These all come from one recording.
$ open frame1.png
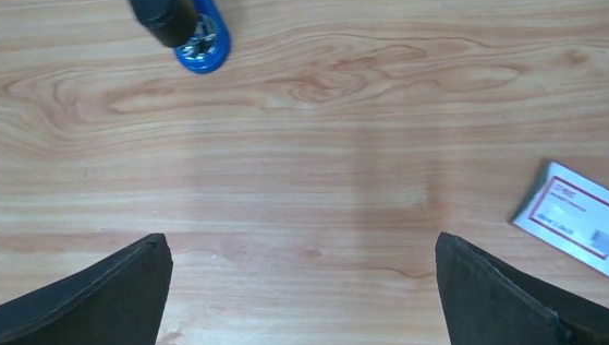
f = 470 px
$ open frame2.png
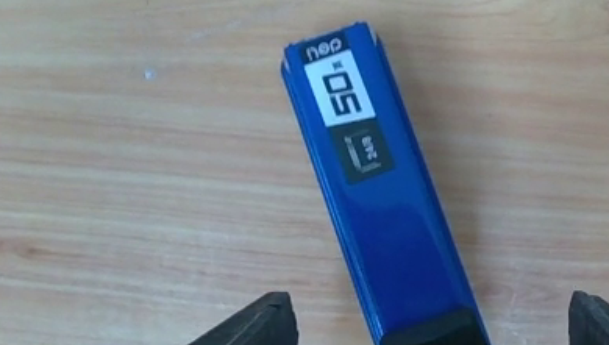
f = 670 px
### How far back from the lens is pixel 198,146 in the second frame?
22 cm

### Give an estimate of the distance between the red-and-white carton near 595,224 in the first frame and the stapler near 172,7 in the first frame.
25 cm

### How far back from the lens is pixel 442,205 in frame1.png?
27 cm

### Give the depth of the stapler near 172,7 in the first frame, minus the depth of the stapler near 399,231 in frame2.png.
7 cm

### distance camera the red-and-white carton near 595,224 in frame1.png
24 cm

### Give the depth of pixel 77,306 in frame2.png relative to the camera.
22 cm

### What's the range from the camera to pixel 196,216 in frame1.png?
30 cm

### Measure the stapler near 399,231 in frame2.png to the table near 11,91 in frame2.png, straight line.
13 cm

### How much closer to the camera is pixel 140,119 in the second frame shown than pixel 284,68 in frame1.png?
7 cm

